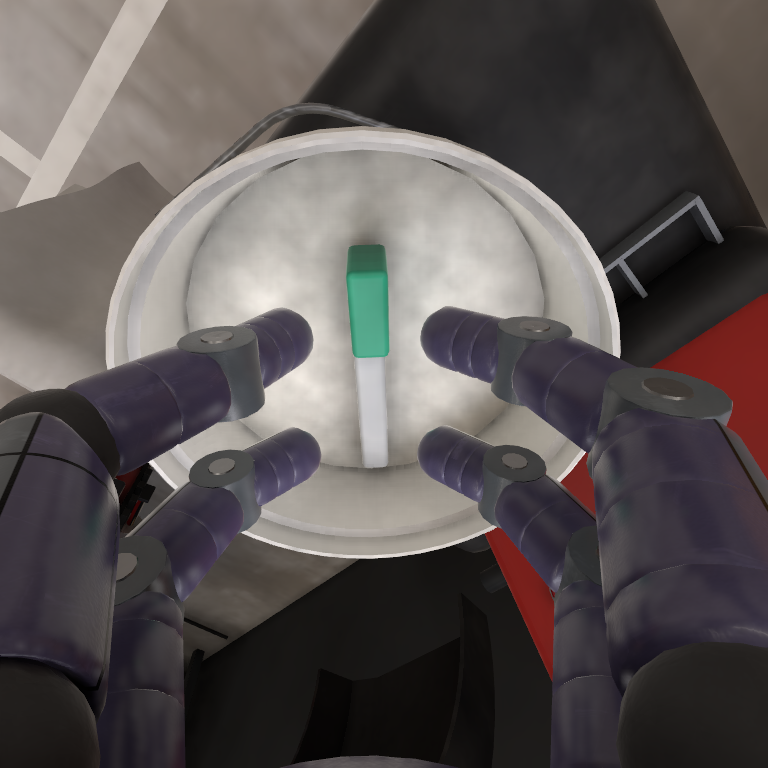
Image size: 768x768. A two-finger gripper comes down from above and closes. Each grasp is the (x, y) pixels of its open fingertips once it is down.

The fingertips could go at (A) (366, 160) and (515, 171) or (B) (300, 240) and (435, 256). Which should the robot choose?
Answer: B

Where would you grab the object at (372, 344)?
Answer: [[329, 288], [407, 285]]

